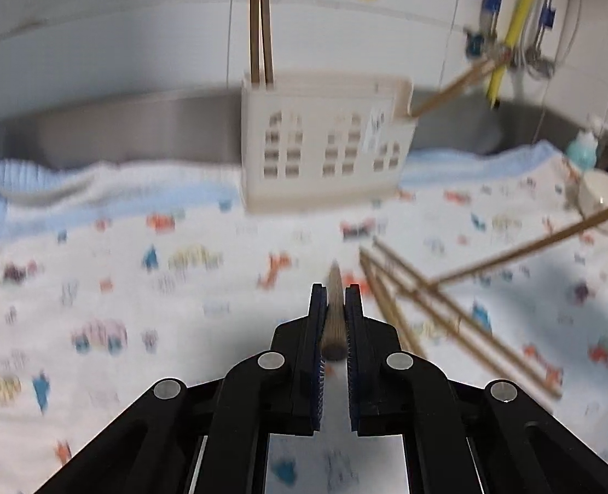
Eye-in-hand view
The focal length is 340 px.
the point at (337, 39) distance from lens (mm): 374
the point at (603, 51) distance from the point at (343, 40) (mm): 533
the point at (501, 273) range from camera (mm): 317
the point at (603, 51) distance from viewpoint (mm): 368
est. distance the point at (337, 39) to the point at (332, 41) (mm): 8
lens-to-point at (332, 41) distance (mm): 374
measured depth of the point at (333, 56) (mm): 388
less depth (the point at (343, 40) vs the point at (166, 320)): point at (166, 320)
